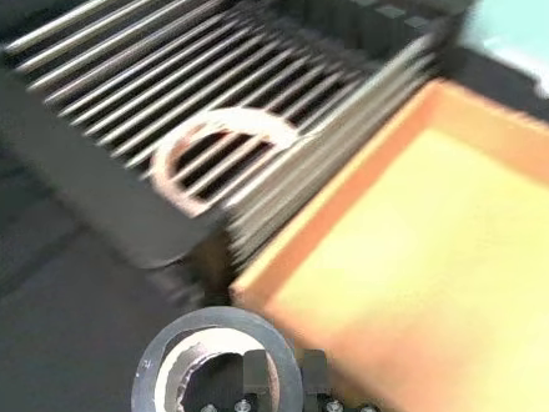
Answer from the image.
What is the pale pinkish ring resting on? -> The black rack with metal bars
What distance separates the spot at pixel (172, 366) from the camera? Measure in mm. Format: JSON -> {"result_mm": 179}
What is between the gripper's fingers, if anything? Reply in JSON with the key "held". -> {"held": "the side of a grey ring that looks like a roll of tape"}
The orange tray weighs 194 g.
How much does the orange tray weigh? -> The orange tray weighs 194 g.
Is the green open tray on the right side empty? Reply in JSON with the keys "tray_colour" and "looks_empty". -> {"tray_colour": "orange, not green", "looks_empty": true}
